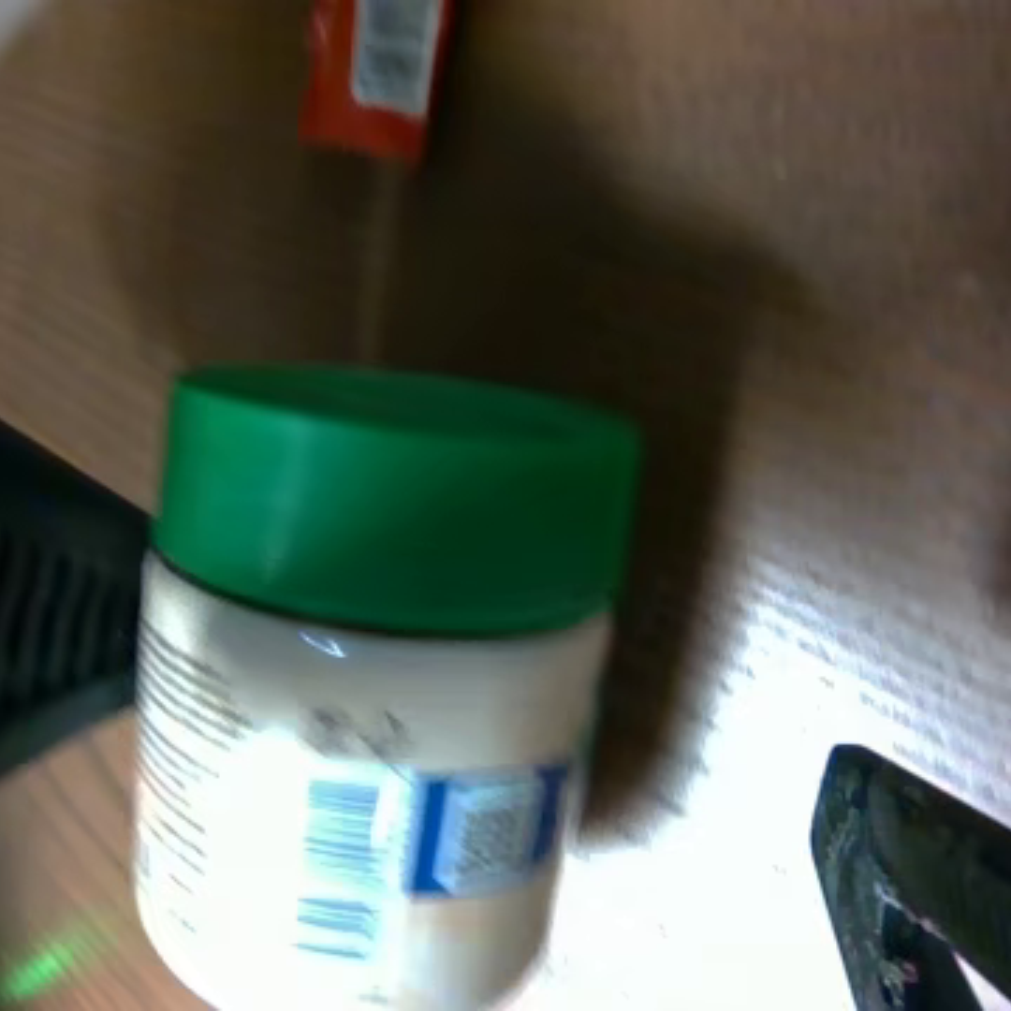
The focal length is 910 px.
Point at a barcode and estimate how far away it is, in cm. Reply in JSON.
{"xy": [402, 94], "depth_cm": 15.5}
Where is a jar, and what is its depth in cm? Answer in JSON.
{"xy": [383, 565], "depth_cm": 10.6}
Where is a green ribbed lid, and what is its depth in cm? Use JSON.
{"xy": [397, 504], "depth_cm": 10.5}
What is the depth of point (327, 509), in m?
0.106
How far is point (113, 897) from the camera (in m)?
0.251
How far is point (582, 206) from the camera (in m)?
0.145
